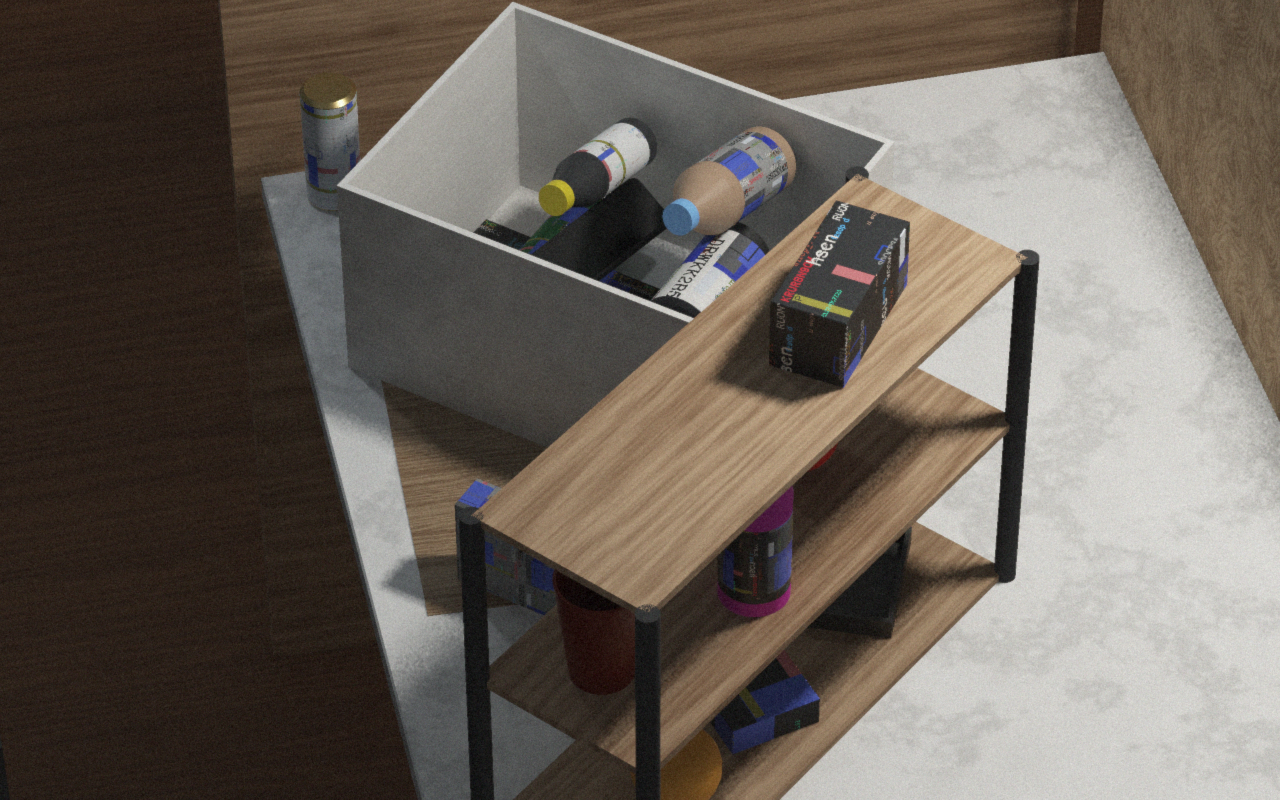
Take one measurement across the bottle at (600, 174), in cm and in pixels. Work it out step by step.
Actual size ~ 4.8 cm
Endpoints: (581, 147), (611, 190)
Size in the image = sqrt((611 - 581)**2 + (190 - 147)**2) = 52 px
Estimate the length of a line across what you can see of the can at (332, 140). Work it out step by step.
Actual size ~ 5.2 cm
Endpoints: (303, 143), (358, 139)
Size in the image = sqrt((358 - 303)**2 + (143 - 139)**2) = 55 px
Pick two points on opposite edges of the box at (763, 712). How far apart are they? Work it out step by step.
Actual size ~ 8.9 cm
Endpoints: (724, 741), (806, 682)
Size in the image = sqrt((806 - 724)**2 + (741 - 682)**2) = 101 px
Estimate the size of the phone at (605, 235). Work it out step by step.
Actual size ~ 10.4 cm
Endpoints: (564, 267), (654, 198)
Size in the image = sqrt((654 - 564)**2 + (267 - 198)**2) = 113 px
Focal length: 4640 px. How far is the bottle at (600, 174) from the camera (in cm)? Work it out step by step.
Depth = focal length * actual size / size in the image = 4640 * 4.8 / 52 = 428.3 cm
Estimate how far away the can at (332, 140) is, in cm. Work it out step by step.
Depth = focal length * actual size / size in the image = 4640 * 5.2 / 55 = 438.7 cm
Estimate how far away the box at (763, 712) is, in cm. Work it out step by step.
Depth = focal length * actual size / size in the image = 4640 * 8.9 / 101 = 408.9 cm
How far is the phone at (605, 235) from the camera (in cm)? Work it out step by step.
Depth = focal length * actual size / size in the image = 4640 * 10.4 / 113 = 427.0 cm
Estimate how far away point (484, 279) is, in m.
4.088
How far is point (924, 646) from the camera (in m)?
3.997
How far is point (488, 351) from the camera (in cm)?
414.7
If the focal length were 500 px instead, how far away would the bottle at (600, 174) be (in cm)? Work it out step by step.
Depth = focal length * actual size / size in the image = 500 * 4.8 / 52 = 46.2 cm
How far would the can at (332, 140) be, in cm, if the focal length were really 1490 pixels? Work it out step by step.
Depth = focal length * actual size / size in the image = 1490 * 5.2 / 55 = 140.9 cm
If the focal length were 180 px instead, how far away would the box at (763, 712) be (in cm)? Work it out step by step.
Depth = focal length * actual size / size in the image = 180 * 8.9 / 101 = 15.9 cm
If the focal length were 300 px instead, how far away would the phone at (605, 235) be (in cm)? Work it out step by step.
Depth = focal length * actual size / size in the image = 300 * 10.4 / 113 = 27.6 cm
